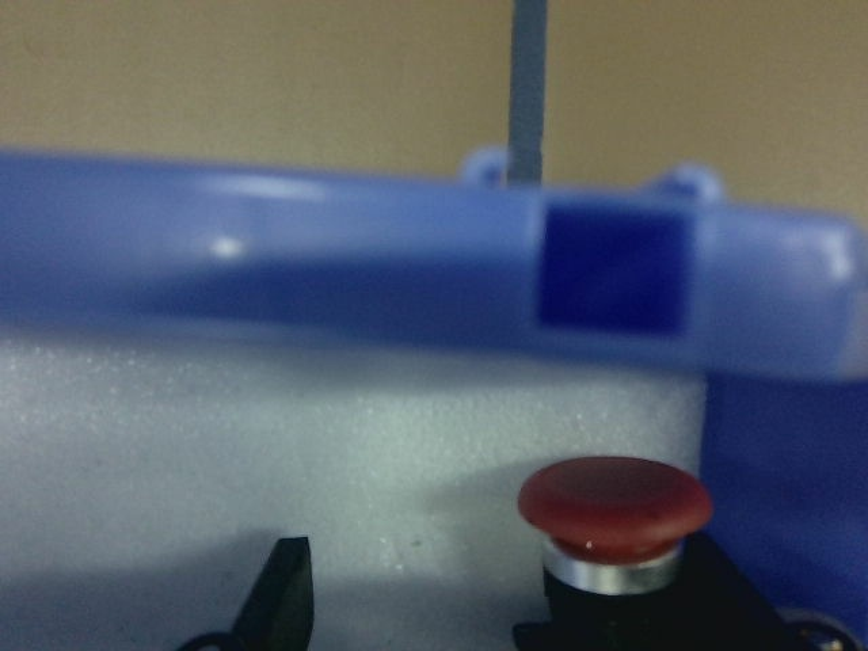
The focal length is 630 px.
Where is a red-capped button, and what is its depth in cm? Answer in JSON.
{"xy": [610, 509], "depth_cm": 11.9}
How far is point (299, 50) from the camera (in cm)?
17.4
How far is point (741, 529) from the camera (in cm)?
14.4
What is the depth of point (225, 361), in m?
0.152
